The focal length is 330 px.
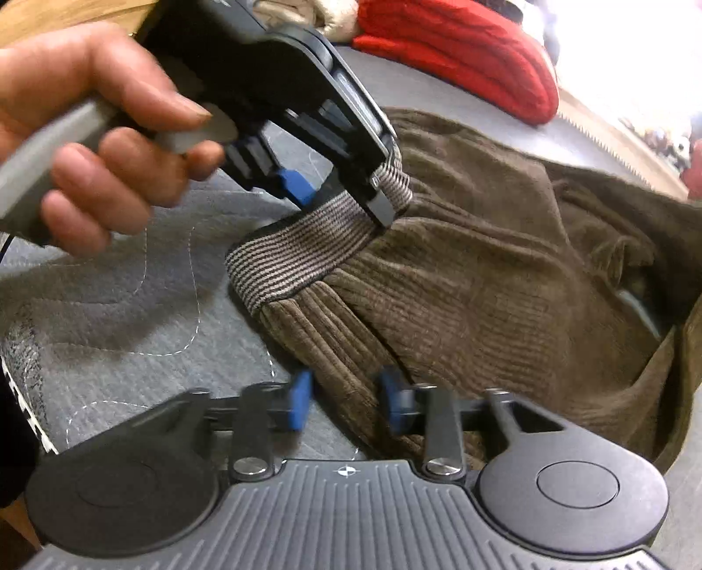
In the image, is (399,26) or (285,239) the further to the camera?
(399,26)

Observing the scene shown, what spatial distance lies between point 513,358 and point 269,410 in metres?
0.172

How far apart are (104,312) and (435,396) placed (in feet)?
0.587

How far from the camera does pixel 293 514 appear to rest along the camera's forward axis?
4.6 cm

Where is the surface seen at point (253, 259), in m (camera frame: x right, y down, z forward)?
(-0.061, -0.022, 0.194)

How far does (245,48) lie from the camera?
0.327 feet

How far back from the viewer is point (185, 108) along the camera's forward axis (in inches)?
3.92

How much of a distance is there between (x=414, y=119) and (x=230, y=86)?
0.317 meters

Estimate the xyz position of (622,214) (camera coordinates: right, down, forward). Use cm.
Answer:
(36.1, -11.0, 32.4)

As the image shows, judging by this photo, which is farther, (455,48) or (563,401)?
(455,48)

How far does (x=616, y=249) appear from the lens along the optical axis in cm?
29.0

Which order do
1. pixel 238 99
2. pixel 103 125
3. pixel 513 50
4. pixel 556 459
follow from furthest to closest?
pixel 513 50 > pixel 238 99 > pixel 103 125 > pixel 556 459

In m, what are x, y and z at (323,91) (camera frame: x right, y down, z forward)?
(-0.012, -0.083, 0.115)

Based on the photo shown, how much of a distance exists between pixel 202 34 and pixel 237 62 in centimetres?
2.2

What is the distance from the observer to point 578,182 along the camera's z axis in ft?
1.242

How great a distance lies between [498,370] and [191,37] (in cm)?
24.6

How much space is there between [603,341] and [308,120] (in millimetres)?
300

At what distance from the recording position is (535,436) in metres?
0.064

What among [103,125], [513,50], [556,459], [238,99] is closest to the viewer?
[556,459]

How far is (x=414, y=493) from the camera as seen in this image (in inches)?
2.04

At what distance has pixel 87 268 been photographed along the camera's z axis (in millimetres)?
160

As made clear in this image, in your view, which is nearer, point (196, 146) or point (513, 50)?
point (196, 146)

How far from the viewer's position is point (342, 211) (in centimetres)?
23.4
